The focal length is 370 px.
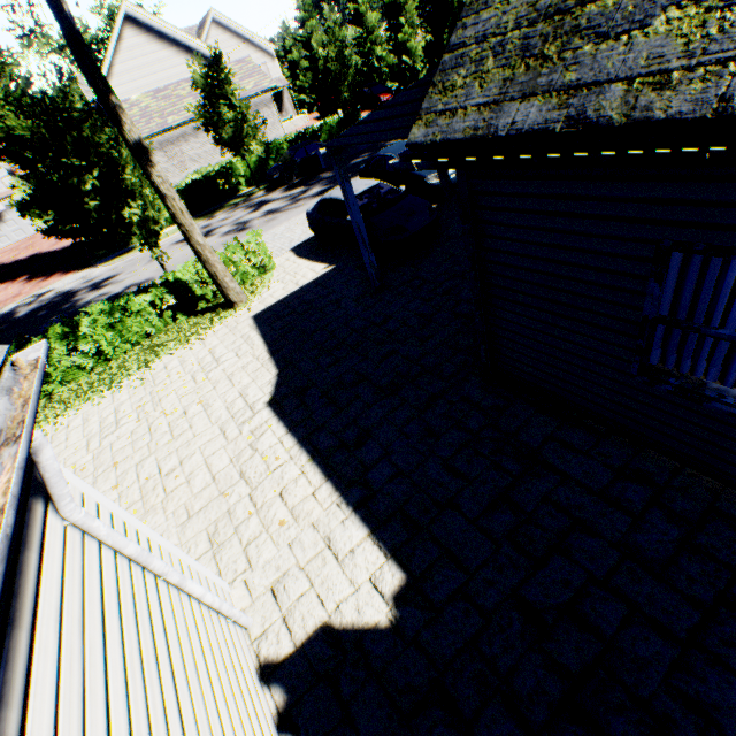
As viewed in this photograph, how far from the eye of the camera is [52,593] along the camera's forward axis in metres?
2.13

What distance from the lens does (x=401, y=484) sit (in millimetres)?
4941

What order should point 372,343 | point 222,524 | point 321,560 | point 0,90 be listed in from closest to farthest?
point 321,560
point 222,524
point 372,343
point 0,90

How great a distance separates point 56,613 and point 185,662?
122cm

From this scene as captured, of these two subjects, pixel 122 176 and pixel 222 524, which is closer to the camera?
pixel 222 524

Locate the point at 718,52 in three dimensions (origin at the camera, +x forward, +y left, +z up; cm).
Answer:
(221, -211, 190)

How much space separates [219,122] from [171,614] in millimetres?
24241

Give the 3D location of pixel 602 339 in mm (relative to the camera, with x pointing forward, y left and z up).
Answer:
(3959, -2518, 303)

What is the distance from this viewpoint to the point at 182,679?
2672 millimetres

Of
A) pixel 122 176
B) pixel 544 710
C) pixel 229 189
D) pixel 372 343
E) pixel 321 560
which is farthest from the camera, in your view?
pixel 229 189

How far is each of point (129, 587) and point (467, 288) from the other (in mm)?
7467

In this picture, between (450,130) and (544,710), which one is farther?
(450,130)

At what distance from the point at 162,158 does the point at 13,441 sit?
1205 inches

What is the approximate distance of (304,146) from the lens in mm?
23156

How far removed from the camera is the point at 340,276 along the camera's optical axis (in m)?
10.6

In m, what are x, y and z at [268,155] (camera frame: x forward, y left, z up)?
(25.97, 7.02, 14.97)

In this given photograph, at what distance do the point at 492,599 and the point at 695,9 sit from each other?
16.0ft

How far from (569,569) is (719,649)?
3.63 feet

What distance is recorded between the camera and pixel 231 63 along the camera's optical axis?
91.8 ft

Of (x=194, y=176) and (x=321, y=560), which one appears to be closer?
(x=321, y=560)

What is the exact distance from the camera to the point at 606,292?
142 inches

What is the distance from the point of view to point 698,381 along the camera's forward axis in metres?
3.65

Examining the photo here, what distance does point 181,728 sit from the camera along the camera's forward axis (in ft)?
7.70
